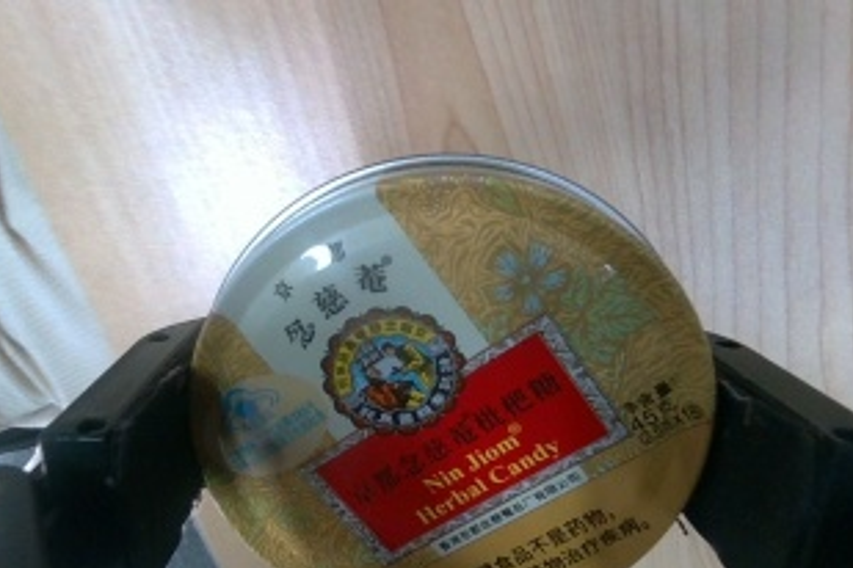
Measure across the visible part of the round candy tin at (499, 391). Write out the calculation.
Real size: about 6.7 cm
Endpoints: (197, 391), (713, 391)
Size in pixels = 713 - 197 = 516 px
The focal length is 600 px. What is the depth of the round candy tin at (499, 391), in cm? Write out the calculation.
Depth = focal length * real size / size in pixels = 600 * 6.7 / 516 = 7.8 cm
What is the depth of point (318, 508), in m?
0.08
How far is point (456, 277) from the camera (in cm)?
7.1
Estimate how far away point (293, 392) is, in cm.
7.8
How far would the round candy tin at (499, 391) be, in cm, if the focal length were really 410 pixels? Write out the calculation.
Depth = focal length * real size / size in pixels = 410 * 6.7 / 516 = 5.3 cm
